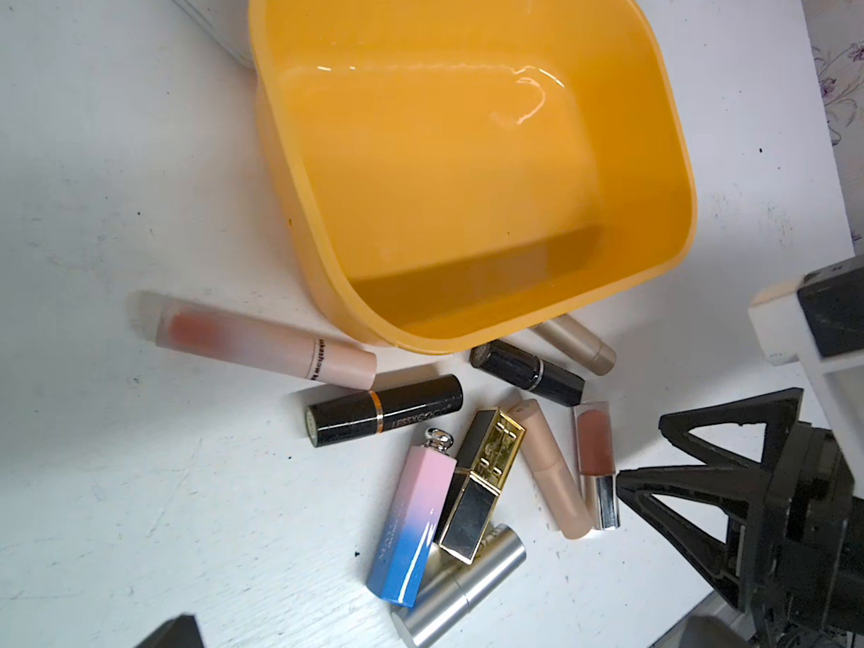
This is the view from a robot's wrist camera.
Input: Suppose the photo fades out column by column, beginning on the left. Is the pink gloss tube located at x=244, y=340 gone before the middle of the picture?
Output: Yes.
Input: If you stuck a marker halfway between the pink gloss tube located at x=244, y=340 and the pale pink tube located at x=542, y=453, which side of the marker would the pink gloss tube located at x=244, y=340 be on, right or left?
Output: Left.
